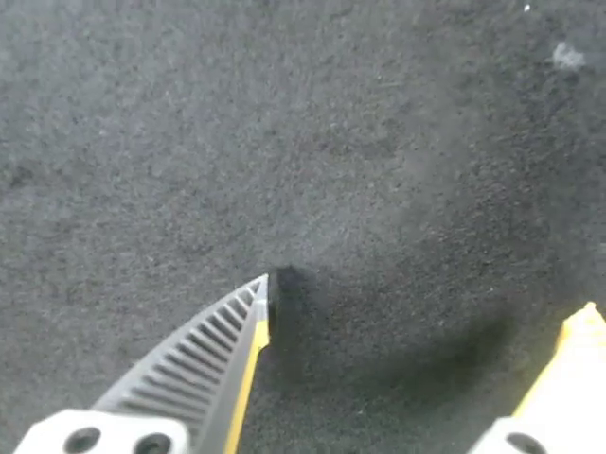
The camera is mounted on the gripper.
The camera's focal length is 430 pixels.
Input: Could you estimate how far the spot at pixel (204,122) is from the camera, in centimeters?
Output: Depth: 11.6 cm.
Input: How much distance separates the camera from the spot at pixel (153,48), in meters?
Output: Depth: 0.110 m.
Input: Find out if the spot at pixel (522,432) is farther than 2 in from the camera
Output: yes
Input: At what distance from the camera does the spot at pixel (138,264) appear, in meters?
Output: About 0.130 m from the camera.
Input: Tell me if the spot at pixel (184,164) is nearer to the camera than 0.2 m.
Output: yes
